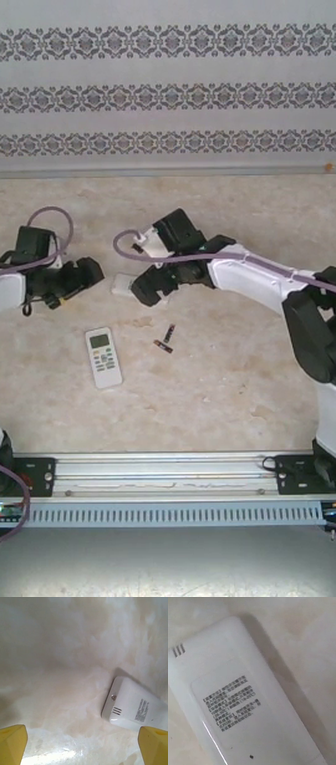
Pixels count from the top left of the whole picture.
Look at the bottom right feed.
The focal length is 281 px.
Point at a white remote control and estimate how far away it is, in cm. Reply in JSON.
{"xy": [252, 741], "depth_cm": 14.5}
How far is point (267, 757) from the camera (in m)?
0.144
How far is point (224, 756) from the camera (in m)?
0.145
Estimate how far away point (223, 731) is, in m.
0.146
